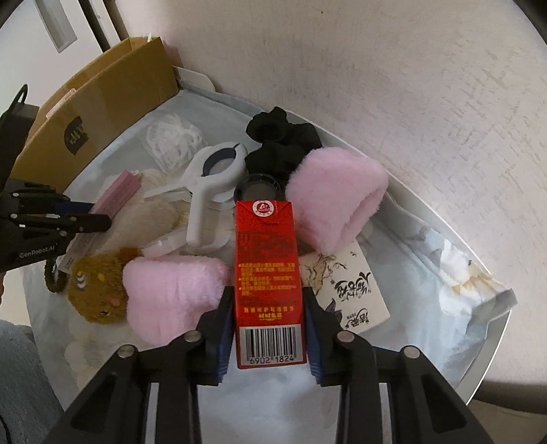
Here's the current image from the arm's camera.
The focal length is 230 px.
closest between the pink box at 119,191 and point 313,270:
Point 313,270
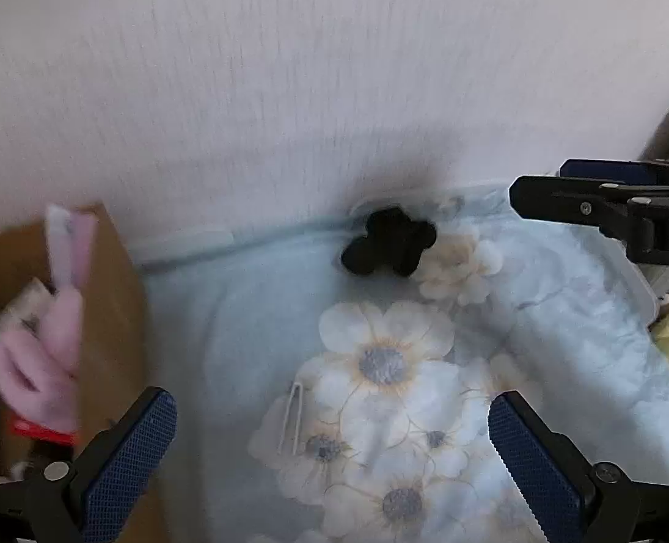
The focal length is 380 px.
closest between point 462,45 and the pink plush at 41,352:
The pink plush at 41,352
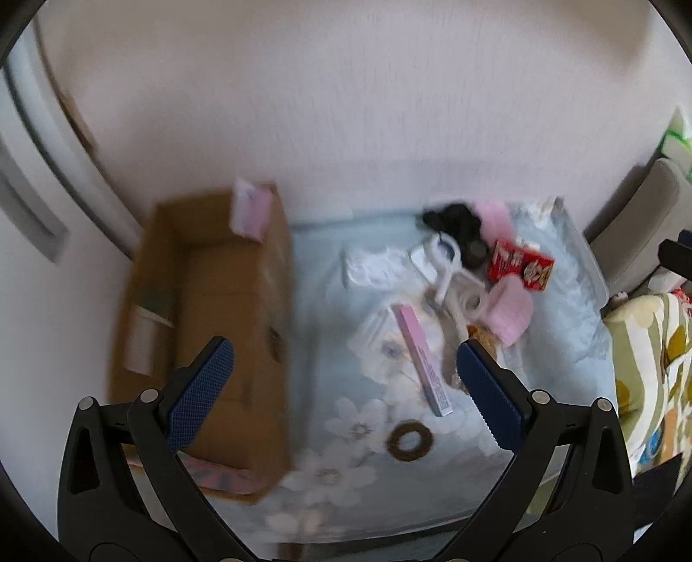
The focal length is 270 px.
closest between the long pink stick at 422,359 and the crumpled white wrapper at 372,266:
The long pink stick
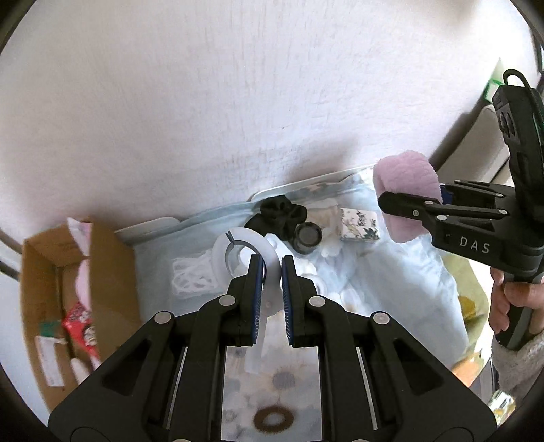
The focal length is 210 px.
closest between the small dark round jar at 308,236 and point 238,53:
Point 238,53
